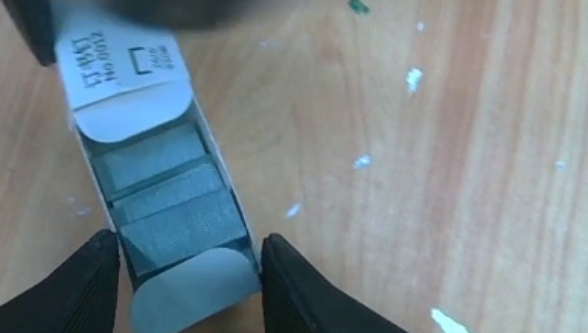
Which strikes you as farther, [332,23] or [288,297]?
[332,23]

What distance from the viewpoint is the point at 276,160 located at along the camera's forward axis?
0.551 feet

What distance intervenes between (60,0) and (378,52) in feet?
0.272

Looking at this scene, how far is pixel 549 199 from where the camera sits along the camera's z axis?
0.553 feet

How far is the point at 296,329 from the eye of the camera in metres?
0.094

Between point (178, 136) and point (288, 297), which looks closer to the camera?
point (288, 297)

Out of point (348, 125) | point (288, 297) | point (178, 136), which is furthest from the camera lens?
point (348, 125)

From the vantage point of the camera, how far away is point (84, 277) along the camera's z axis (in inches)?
4.03

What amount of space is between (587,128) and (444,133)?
3.5 cm

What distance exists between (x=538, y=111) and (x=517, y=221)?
0.029 metres

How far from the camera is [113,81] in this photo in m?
0.145

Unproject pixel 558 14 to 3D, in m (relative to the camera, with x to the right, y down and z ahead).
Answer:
(0.068, -0.040, 0.183)

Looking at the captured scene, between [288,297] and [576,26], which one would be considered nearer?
[288,297]

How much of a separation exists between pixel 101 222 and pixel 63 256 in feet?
0.041

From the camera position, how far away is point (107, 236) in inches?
5.07

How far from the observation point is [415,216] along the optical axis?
166mm

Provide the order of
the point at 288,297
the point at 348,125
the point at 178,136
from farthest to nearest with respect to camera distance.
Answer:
the point at 348,125 → the point at 178,136 → the point at 288,297

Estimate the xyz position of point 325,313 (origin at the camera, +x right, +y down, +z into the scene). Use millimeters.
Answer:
(4, 20, 93)

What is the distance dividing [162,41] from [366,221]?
6.6cm

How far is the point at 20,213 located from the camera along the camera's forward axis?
0.526 ft

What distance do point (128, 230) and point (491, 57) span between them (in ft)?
0.339

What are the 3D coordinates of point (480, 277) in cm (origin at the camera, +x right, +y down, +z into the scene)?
(4.2, 2.6, 16.2)

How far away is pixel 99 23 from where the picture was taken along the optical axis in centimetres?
15.0
